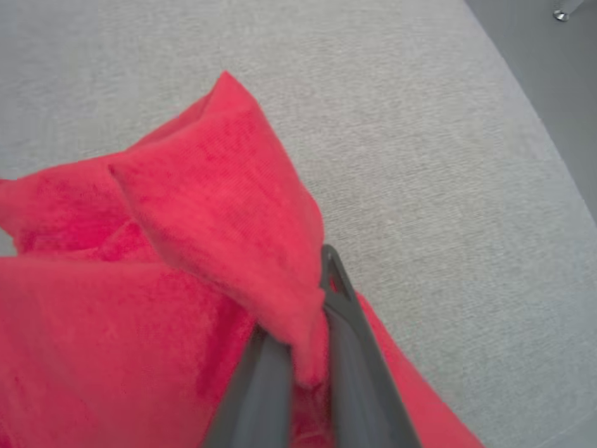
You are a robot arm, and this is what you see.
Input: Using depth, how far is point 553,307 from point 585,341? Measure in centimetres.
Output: 2.9 centimeters
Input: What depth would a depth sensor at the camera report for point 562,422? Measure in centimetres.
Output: 17.3 centimeters
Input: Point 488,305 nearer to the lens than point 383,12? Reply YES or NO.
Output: YES
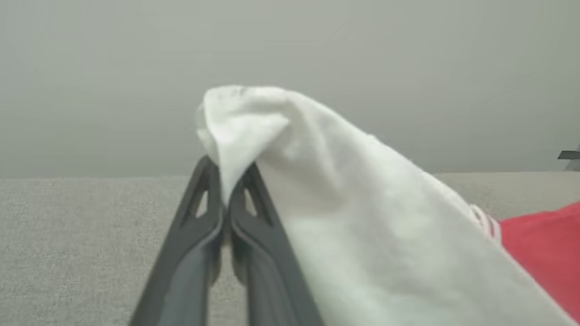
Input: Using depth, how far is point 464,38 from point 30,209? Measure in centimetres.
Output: 68.0 centimeters
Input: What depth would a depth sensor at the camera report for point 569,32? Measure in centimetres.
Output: 74.4 centimeters
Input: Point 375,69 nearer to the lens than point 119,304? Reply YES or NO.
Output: NO
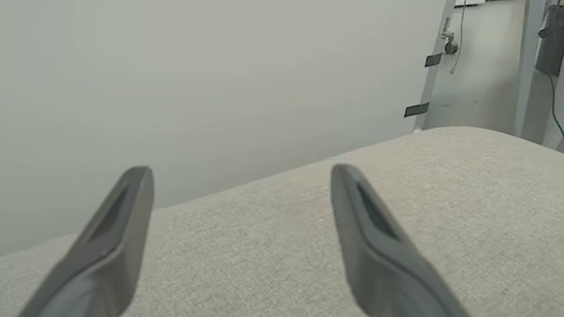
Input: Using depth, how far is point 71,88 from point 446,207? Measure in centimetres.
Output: 39.8 centimeters
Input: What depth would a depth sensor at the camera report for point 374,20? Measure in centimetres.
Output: 71.4 centimeters
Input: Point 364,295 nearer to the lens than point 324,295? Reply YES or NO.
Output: YES
